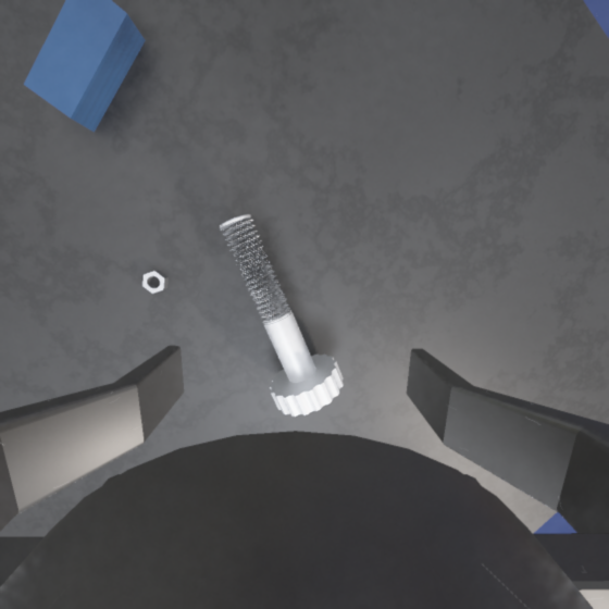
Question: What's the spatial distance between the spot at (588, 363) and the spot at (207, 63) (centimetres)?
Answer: 35.8 centimeters.

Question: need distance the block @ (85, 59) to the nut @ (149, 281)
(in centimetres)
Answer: 11.8 centimeters.

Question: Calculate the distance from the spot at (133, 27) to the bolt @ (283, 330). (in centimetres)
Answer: 18.0 centimeters.

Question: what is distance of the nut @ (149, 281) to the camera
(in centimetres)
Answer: 17.8 centimeters.

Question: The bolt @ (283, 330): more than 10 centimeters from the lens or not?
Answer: Yep.

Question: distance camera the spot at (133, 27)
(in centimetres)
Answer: 14.2 centimeters.

